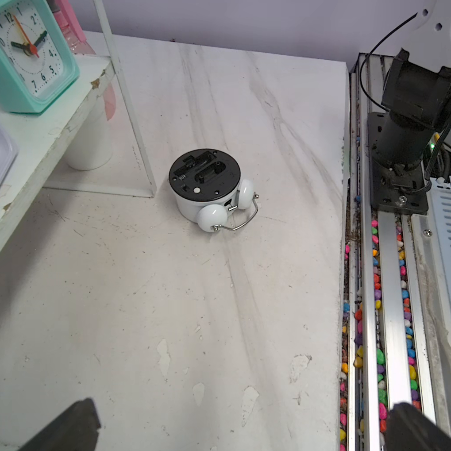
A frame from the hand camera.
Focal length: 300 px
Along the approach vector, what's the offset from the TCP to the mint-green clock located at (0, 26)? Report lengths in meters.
0.167m.
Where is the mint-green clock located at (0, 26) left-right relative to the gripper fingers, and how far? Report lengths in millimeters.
Left 156mm.
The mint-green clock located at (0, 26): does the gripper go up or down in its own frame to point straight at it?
Up.
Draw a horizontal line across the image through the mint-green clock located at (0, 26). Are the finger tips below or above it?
Below.
